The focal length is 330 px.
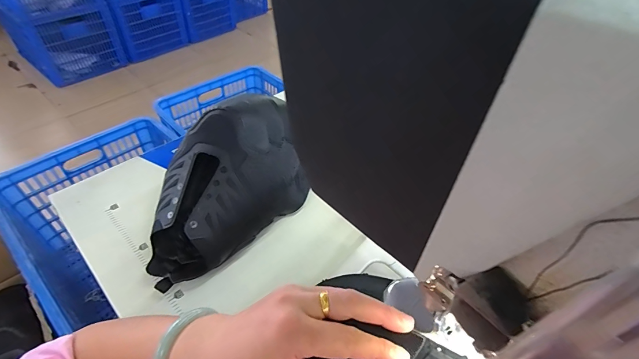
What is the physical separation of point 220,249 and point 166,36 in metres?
2.494

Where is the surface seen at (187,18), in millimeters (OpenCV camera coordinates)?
(-981, -1200, 2458)

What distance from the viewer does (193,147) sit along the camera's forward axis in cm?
43.8

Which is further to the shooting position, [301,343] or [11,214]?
[11,214]

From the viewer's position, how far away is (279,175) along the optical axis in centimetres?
46.1

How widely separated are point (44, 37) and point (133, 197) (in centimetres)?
211.4

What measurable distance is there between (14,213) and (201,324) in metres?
0.881

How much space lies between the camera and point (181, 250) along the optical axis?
0.437m

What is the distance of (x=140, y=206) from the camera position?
21.13 inches

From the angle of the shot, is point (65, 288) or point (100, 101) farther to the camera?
point (100, 101)

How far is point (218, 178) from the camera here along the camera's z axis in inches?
16.38

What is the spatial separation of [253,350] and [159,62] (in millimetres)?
2690

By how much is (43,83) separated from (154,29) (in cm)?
77.9

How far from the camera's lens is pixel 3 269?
2.699 feet

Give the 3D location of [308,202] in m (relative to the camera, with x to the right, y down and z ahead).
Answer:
(-0.018, 0.039, 0.547)

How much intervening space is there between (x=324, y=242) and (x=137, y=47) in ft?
7.958

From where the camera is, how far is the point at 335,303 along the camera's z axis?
22.3 centimetres

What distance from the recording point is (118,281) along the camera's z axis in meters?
0.438

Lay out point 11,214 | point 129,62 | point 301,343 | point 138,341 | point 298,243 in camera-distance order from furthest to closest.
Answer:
point 129,62
point 11,214
point 298,243
point 138,341
point 301,343

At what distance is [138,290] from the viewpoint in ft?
1.411

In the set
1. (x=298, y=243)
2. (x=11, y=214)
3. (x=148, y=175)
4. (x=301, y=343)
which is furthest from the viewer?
(x=11, y=214)

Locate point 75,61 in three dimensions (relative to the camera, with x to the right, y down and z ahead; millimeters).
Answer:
(-1567, -758, 2123)

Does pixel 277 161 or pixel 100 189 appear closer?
pixel 277 161
